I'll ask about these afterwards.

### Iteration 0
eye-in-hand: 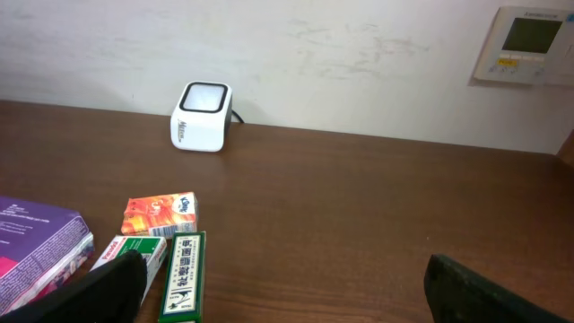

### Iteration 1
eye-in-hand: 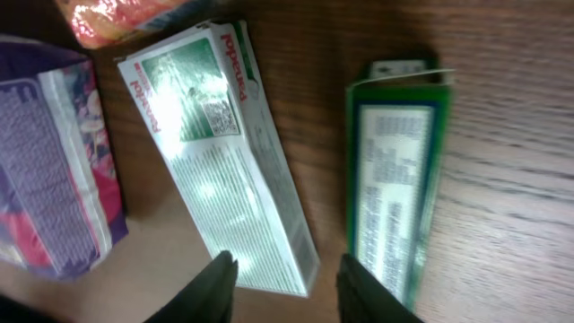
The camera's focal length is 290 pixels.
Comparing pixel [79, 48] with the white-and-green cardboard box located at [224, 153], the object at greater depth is pixel [79, 48].
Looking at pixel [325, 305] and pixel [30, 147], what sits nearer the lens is pixel [30, 147].
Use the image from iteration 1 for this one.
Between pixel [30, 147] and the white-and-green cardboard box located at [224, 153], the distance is 8.9 cm.
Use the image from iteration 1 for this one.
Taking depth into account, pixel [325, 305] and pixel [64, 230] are 15.2 cm apart.
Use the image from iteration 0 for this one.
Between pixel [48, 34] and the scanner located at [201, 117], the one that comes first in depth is the scanner located at [201, 117].
